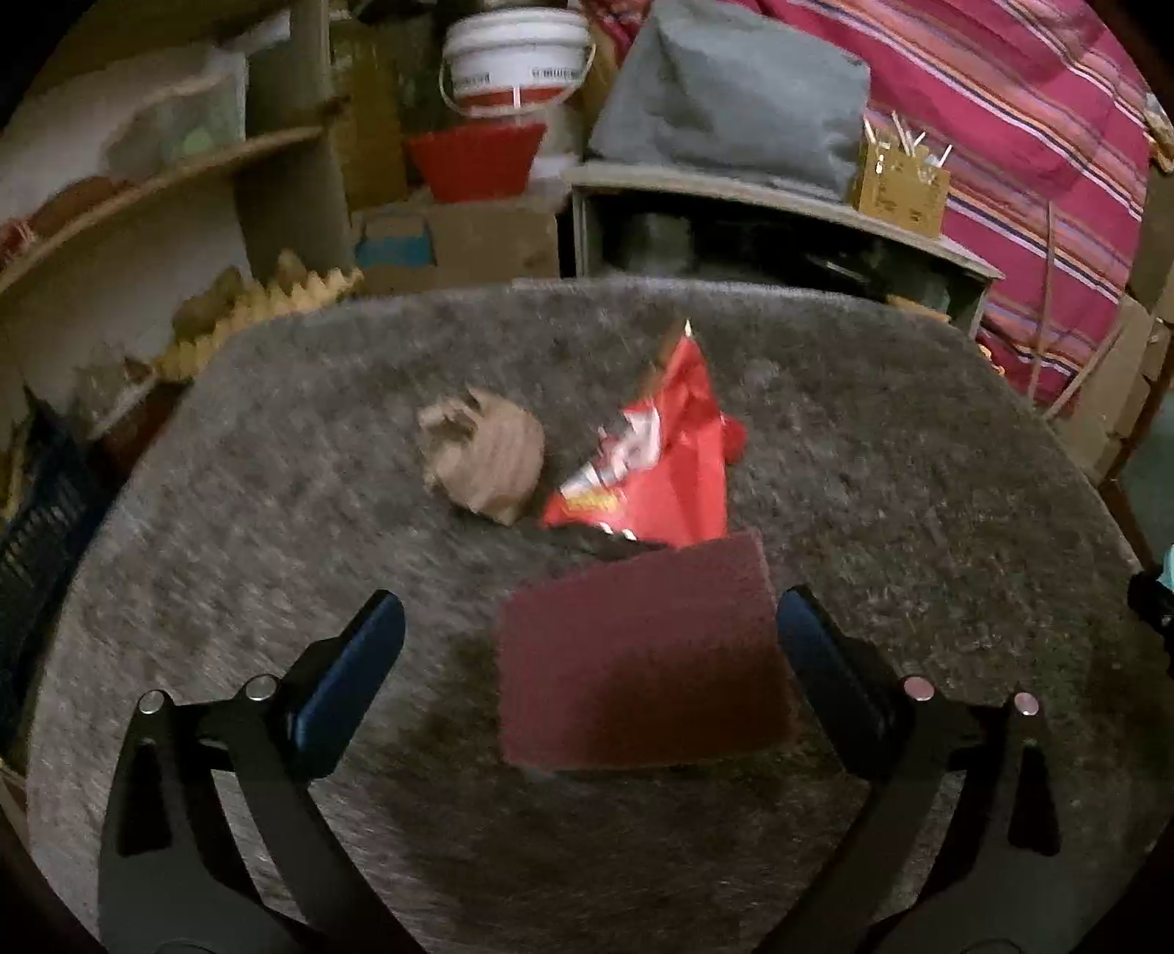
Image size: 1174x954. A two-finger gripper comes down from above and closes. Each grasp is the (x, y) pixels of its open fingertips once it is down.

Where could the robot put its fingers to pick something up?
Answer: [[407, 494], [572, 454]]

